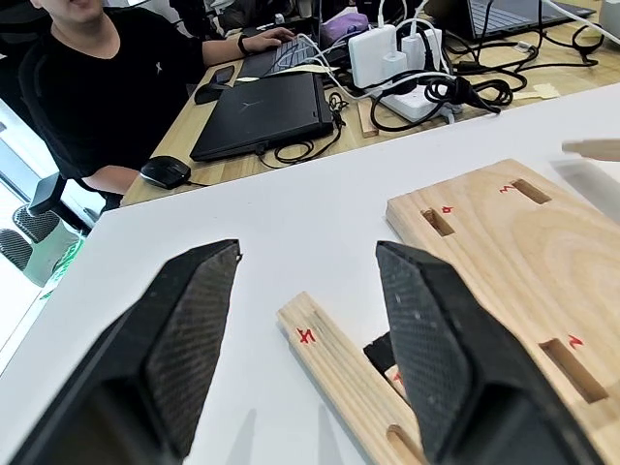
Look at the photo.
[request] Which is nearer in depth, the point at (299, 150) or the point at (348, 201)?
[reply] the point at (348, 201)
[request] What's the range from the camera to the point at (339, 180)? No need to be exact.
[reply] approximately 15 inches
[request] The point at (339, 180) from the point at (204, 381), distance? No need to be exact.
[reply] approximately 13 inches
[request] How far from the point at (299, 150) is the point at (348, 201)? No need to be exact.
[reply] approximately 7 inches
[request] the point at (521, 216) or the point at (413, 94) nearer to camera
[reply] the point at (521, 216)
